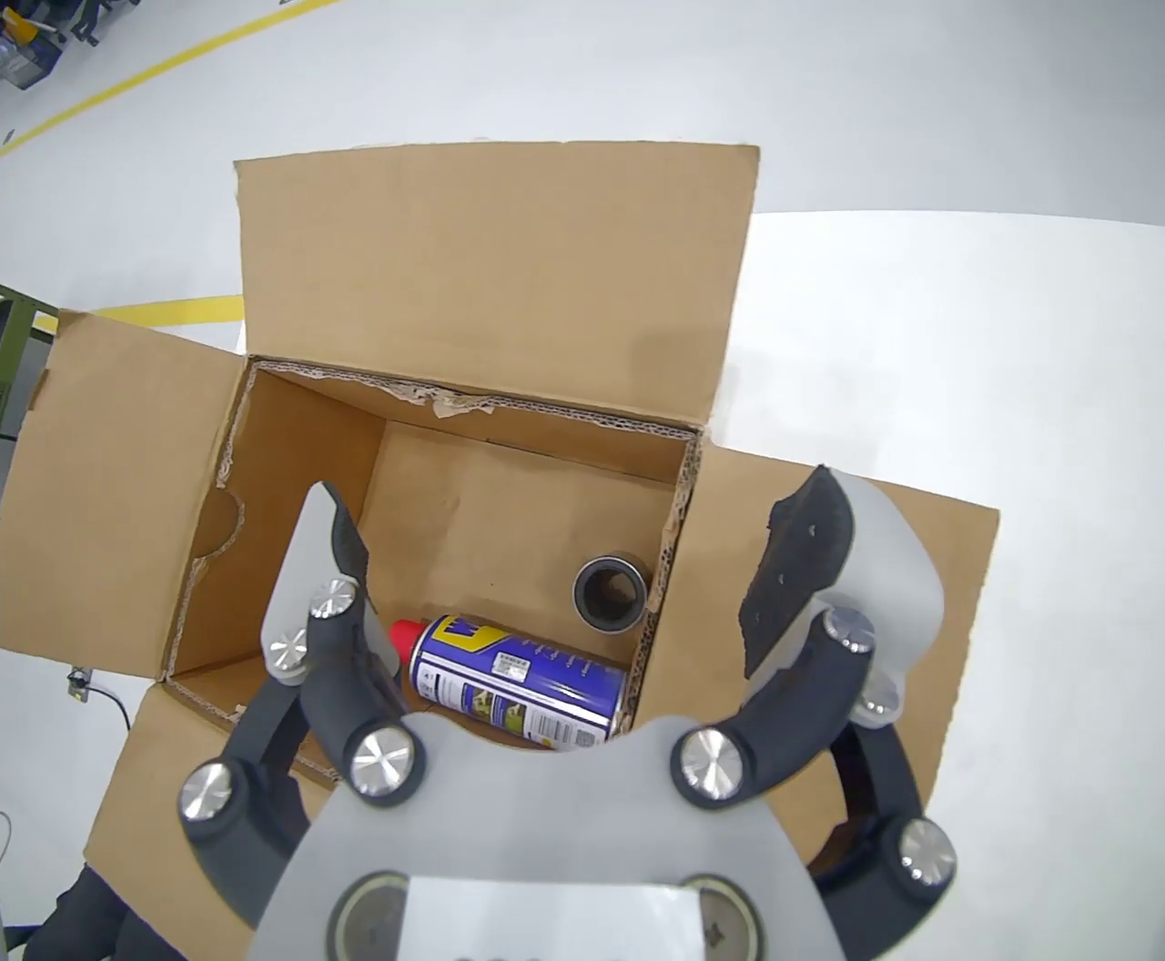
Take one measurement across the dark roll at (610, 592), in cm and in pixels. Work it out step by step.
Real span ≈ 5.4 cm
Edge pixels: (610, 555), (610, 633)
Span in pixels = 633 - 555 = 78 px
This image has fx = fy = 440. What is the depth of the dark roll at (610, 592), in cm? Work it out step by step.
Depth = focal length · real span / span in pixels = 440 · 5.4 / 78 = 30.5 cm
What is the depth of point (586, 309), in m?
0.209
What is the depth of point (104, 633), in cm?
27.6
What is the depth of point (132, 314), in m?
1.563
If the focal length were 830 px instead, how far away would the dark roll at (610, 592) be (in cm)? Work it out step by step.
Depth = focal length · real span / span in pixels = 830 · 5.4 / 78 = 57.5 cm
